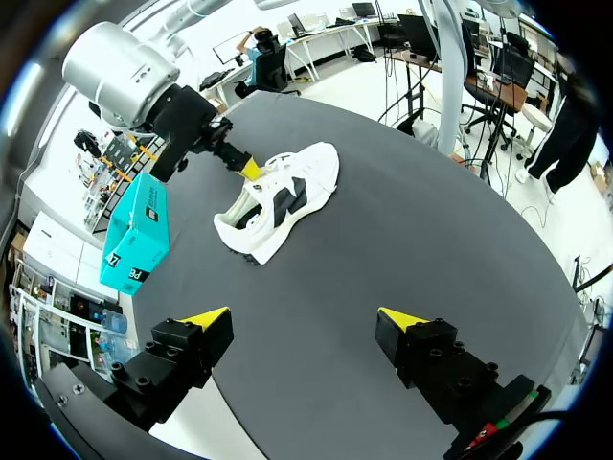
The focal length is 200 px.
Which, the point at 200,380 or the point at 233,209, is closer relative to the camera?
the point at 200,380

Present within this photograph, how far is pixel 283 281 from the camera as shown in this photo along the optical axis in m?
0.350

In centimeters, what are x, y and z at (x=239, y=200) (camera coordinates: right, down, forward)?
(-12.0, -6.3, 35.7)

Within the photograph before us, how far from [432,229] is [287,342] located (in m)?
0.305

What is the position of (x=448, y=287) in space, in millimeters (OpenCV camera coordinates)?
(220, 81, 244)

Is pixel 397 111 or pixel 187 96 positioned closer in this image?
pixel 187 96

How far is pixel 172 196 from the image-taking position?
67.3cm

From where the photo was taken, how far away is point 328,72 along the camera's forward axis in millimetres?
2515

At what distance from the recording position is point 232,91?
227.8cm

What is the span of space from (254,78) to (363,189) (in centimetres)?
223.3

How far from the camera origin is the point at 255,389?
0.271 meters

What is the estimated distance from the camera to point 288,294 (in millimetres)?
335

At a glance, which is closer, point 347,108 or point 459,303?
point 459,303

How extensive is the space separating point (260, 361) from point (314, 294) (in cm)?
15.6

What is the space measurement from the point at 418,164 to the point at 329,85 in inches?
104.96

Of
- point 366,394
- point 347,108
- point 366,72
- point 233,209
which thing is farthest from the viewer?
point 366,72

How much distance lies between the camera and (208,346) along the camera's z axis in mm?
76

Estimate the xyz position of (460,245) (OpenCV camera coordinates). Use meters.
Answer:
(0.256, 0.018, 0.261)

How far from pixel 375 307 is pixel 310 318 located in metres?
0.104

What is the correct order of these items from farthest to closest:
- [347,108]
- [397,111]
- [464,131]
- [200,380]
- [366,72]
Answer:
[366,72] > [347,108] > [397,111] > [464,131] > [200,380]

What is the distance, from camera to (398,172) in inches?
14.33

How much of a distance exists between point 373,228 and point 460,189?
0.202m

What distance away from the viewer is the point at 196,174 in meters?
0.666
